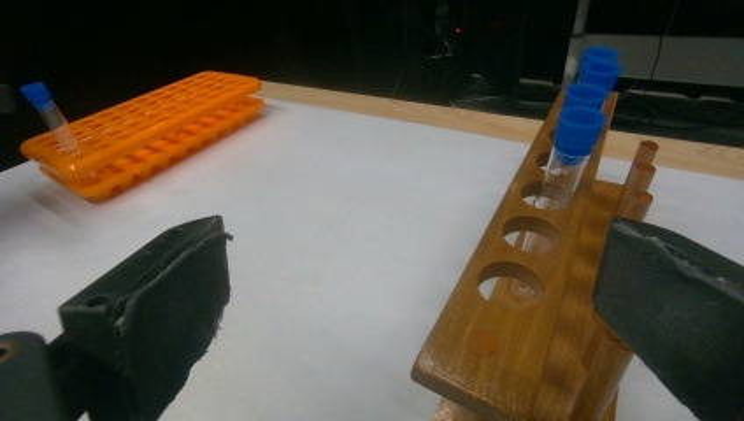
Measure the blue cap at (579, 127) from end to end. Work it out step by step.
Physical size ≈ 1.9 cm
Edges: (579, 107), (579, 155)
Size in the image = 155 - 107 = 48 px
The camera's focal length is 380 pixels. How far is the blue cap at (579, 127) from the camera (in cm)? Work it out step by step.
Depth = focal length · physical size / size in the image = 380 · 1.9 / 48 = 15.0 cm
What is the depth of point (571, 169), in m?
0.155
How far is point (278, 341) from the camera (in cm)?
22.9
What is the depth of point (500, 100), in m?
1.935
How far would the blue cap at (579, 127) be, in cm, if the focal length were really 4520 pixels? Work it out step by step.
Depth = focal length · physical size / size in the image = 4520 · 1.9 / 48 = 178.9 cm
